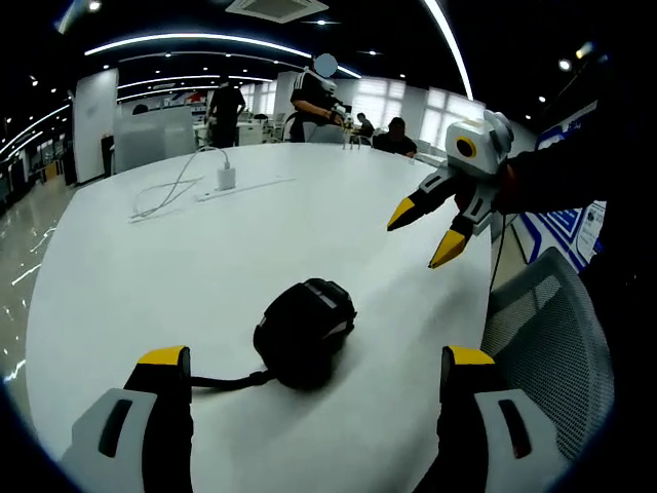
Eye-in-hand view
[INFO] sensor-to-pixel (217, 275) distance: 260 mm
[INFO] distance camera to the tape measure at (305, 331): 134 mm
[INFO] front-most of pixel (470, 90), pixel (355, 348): pixel (355, 348)
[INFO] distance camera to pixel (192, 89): 4069 mm
